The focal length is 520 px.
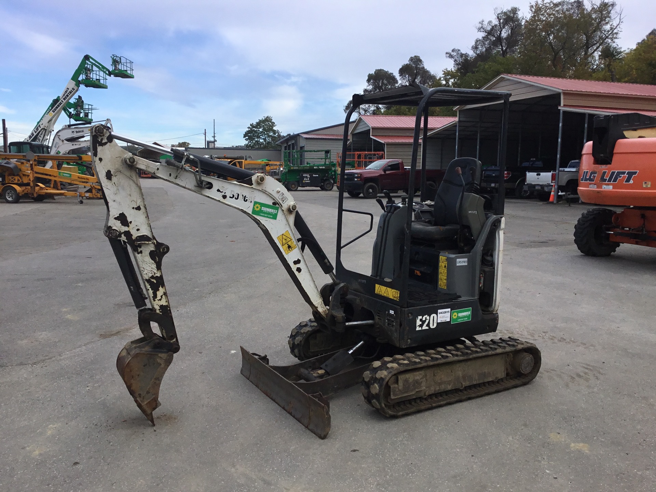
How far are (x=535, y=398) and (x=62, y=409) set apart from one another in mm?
3873

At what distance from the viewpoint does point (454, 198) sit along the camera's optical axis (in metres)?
4.78

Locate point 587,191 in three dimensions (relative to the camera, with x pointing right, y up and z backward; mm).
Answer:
(4851, 1019, -9742)

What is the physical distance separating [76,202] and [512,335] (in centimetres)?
2291

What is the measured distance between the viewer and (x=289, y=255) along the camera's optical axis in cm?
404

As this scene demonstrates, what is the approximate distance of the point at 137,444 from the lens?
11.8 feet

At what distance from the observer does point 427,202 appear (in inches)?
256

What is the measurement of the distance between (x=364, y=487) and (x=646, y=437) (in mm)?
2164

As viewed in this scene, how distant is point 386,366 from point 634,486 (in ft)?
5.62

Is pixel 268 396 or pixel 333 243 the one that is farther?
pixel 333 243

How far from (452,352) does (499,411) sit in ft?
1.89

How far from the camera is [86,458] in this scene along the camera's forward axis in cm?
343

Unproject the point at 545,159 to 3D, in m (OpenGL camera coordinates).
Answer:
(12.18, 4.87, -29.19)

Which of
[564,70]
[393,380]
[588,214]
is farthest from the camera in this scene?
[564,70]

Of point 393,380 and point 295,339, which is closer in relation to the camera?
point 393,380

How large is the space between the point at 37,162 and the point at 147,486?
983 inches

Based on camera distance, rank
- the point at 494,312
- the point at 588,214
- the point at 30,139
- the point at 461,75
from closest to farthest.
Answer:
the point at 494,312, the point at 588,214, the point at 30,139, the point at 461,75

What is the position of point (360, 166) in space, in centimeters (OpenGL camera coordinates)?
(250, 603, -3956)

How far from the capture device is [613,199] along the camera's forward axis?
30.5 ft

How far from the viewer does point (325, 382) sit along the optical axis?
4.12 meters

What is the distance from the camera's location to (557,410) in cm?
420

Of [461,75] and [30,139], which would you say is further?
[461,75]

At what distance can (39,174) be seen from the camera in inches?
925
